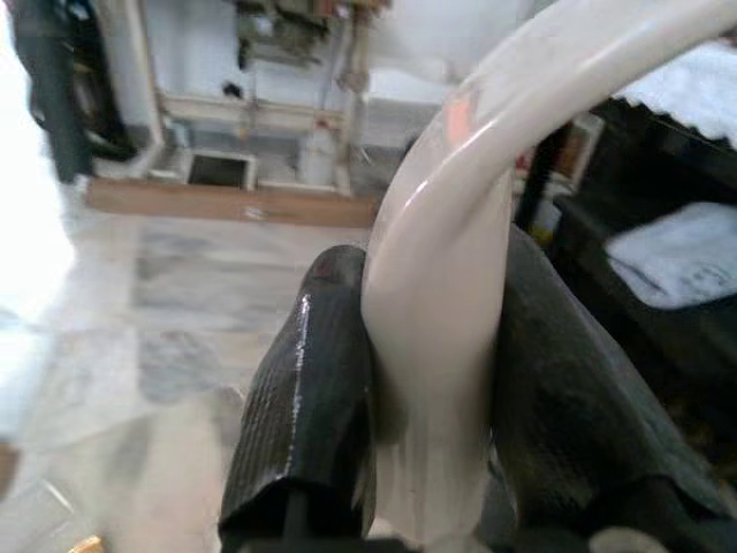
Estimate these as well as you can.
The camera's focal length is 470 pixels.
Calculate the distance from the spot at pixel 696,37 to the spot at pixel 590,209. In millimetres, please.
925 millimetres.

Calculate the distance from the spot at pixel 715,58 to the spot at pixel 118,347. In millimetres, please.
1229 millimetres.

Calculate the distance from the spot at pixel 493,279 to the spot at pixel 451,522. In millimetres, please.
52 millimetres.

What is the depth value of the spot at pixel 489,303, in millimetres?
62 millimetres.

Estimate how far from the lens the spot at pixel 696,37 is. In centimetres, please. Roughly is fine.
8 centimetres.

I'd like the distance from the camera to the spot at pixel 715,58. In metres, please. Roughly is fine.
0.72 metres.

